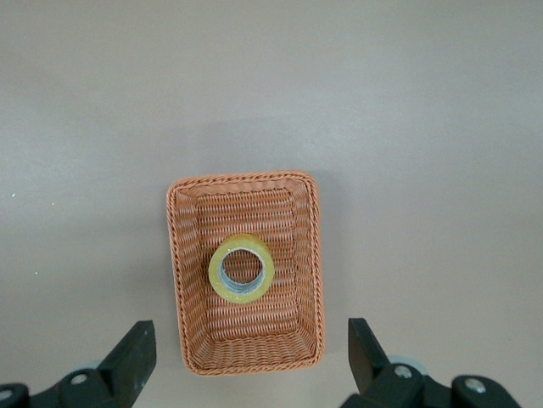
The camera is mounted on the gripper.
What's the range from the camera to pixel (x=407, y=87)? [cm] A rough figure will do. 57
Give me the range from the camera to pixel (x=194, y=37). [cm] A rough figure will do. 55
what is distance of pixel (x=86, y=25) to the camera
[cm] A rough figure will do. 55
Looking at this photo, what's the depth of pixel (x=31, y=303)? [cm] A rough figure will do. 60
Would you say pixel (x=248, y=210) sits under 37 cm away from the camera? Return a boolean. false
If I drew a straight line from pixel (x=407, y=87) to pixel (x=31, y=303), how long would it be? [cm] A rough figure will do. 78
